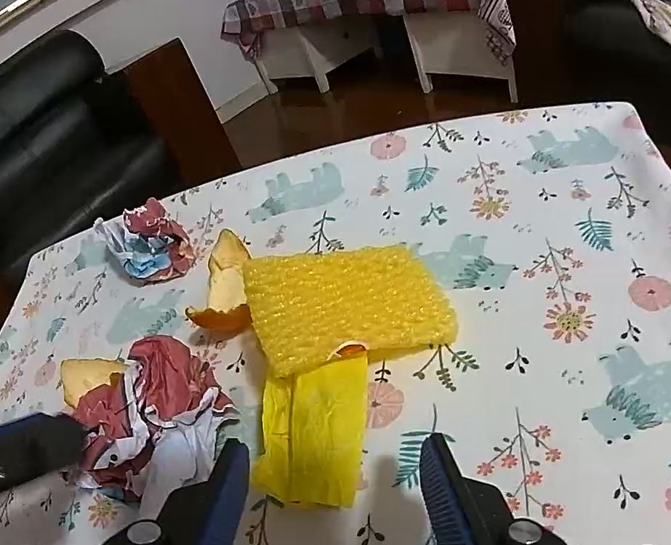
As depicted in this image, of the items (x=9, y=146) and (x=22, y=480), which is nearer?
(x=22, y=480)

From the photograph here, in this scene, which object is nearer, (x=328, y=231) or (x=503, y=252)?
(x=503, y=252)

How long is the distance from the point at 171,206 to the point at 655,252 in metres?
0.319

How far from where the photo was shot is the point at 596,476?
4.65 inches

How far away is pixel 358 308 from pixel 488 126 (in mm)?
174

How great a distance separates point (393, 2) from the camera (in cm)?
130.7

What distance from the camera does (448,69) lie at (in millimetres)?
1449

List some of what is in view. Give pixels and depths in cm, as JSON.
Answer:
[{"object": "yellow bubble sheet", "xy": [347, 304], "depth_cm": 17.3}, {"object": "black armchair", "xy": [41, 144], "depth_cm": 120.8}, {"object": "crumpled red-and-white wrapper", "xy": [158, 413], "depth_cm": 16.2}, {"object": "tablecloth", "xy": [623, 435], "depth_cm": 12.4}]

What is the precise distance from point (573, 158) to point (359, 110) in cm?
149.7

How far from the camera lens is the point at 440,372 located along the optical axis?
16.9cm

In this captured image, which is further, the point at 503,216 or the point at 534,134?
the point at 534,134

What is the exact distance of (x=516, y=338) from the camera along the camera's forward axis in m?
0.168

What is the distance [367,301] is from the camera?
175mm

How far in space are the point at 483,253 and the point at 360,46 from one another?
2046 millimetres

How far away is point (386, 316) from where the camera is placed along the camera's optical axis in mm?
172

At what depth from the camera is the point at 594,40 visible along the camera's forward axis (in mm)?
896

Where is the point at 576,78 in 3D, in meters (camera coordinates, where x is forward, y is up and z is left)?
(1.035, 0.561, -0.661)

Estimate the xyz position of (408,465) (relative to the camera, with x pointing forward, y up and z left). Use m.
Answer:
(0.145, -0.067, -0.026)
